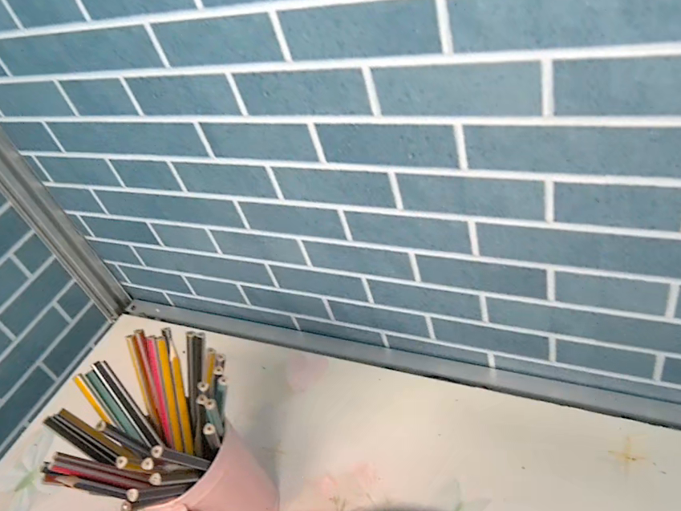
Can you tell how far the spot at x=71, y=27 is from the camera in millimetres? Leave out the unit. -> 515
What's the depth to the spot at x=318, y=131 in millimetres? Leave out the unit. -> 457
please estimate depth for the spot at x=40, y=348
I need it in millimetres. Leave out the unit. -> 756
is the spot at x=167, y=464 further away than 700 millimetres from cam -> No.
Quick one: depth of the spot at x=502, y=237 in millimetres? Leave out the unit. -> 439
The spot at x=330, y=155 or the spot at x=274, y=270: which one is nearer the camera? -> spot at x=330, y=155
